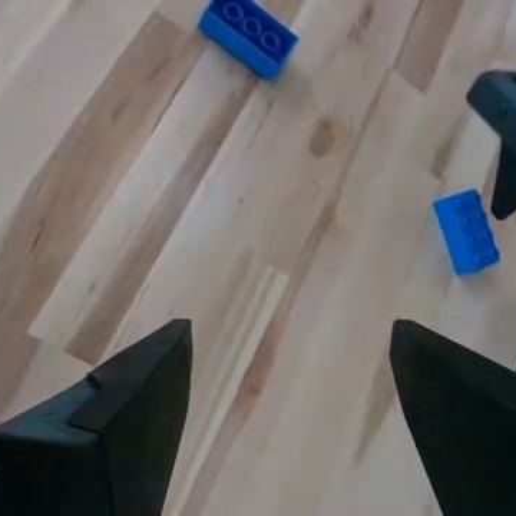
Question: If the arm must grab whichever item is horizontally nearer the right edge of the image, which does it take, the blue block at 252,36 or the small blue studded plastic brick at 460,209?
Answer: The small blue studded plastic brick.

Question: If a pointer moved straight across the picture from left to right, would it pass the blue block at 252,36 before the small blue studded plastic brick at 460,209?
Answer: Yes.

